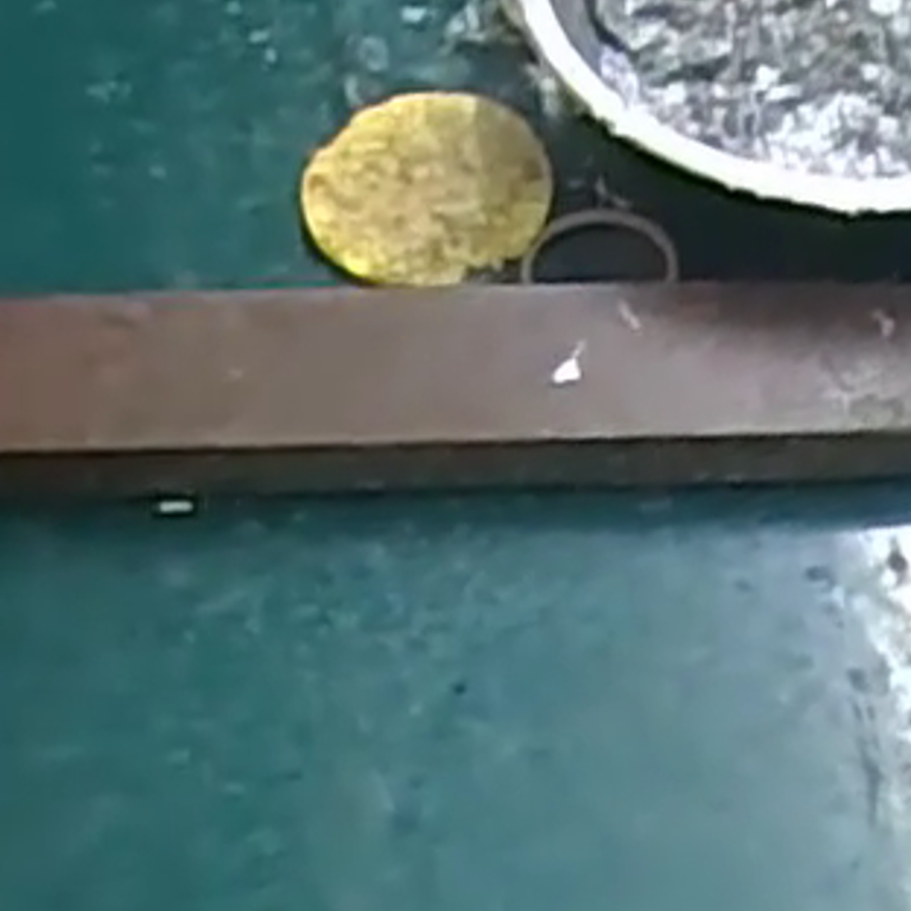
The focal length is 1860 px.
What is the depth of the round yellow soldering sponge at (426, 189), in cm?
35.3
